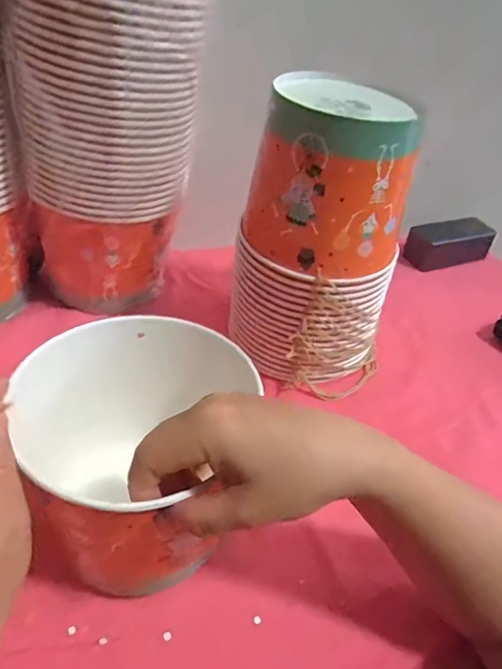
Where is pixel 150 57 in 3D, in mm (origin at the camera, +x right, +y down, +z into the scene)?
(-81, -223, 392)

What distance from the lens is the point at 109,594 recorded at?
34.7 centimetres

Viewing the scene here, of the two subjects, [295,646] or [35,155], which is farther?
[35,155]

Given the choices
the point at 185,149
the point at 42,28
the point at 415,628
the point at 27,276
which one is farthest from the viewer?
the point at 27,276

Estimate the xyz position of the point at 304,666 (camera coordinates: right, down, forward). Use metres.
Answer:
(0.036, 0.225, 0.329)

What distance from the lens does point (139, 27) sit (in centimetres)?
37.2

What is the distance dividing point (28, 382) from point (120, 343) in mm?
70

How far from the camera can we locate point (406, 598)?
1.134 ft

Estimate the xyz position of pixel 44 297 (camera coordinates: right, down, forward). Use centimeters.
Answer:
(-24.4, -4.4, 57.7)

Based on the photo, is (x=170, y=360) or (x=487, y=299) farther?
(x=487, y=299)

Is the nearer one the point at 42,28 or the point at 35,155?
the point at 42,28

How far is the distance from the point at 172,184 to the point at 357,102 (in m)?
0.19

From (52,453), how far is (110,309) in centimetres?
22.9

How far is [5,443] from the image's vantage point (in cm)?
25.9

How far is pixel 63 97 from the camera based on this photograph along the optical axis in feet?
1.32

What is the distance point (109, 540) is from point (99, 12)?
39.3cm

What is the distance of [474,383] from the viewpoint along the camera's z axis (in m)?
0.55

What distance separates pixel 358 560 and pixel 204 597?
119mm

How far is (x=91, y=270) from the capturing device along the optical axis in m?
0.53

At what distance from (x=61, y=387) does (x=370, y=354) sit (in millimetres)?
340

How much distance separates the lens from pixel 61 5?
1.201ft

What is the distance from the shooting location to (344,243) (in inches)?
16.37

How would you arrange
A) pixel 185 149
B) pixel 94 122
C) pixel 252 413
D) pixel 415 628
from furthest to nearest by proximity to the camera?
pixel 185 149
pixel 94 122
pixel 415 628
pixel 252 413
